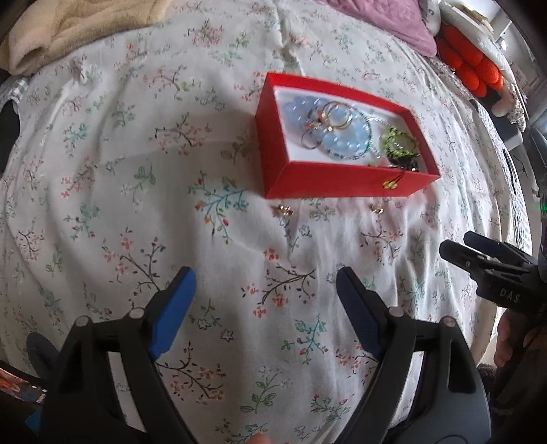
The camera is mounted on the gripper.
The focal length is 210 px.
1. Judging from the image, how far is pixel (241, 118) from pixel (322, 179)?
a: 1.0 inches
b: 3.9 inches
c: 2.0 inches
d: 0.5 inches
b
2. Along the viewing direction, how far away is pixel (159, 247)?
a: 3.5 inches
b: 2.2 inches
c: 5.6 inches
c
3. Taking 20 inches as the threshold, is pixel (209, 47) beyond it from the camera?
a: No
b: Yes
a
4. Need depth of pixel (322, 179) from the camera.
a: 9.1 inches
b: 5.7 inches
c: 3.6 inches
b
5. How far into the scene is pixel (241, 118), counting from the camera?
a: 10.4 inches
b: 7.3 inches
b
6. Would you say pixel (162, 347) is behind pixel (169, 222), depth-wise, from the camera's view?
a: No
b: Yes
a
